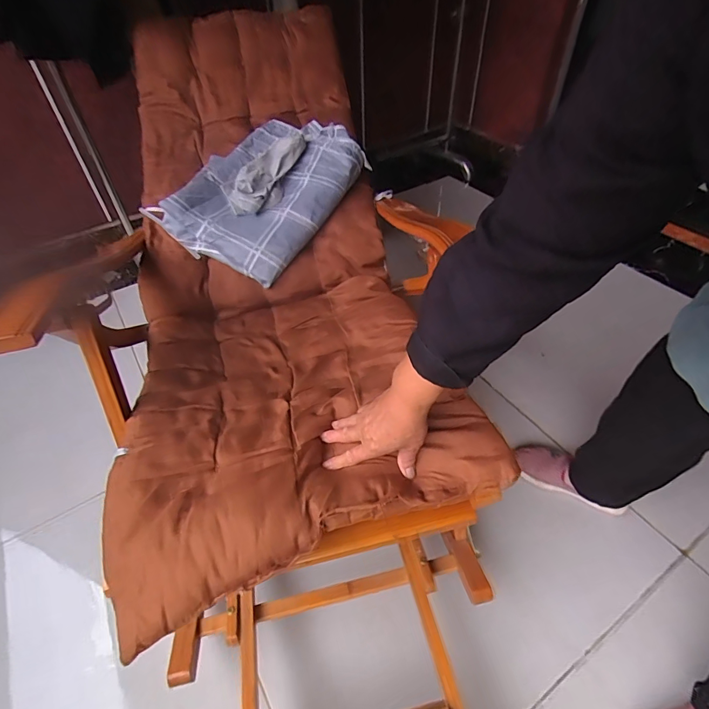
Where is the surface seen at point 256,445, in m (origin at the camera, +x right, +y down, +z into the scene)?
(-0.131, 0.123, 0.563)

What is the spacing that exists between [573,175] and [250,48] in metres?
0.938

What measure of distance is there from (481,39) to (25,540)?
2141mm

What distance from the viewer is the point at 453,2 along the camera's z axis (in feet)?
5.022

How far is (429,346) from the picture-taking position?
0.422 meters

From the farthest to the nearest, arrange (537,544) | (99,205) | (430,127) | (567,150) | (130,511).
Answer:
1. (430,127)
2. (99,205)
3. (537,544)
4. (130,511)
5. (567,150)

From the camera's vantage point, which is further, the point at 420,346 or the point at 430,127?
the point at 430,127

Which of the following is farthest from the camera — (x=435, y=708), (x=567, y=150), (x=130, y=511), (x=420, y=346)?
(x=435, y=708)

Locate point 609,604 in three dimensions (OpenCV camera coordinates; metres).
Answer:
(0.473, 0.462, 0.776)

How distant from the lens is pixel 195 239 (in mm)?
804

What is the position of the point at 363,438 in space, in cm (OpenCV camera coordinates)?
(1.1, 10.5, 52.2)

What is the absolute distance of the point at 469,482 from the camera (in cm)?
49.9

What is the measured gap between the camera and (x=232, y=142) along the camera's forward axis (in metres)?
0.921

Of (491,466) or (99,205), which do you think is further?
(99,205)

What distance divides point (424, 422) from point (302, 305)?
1.428 ft

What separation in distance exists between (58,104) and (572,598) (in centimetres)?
182.7

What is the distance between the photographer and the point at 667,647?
0.698 metres

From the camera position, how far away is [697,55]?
0.619ft

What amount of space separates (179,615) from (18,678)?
555 mm

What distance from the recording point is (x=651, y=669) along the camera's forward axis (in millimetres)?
687

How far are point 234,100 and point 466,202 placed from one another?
4.002 feet

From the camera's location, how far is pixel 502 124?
170.8cm
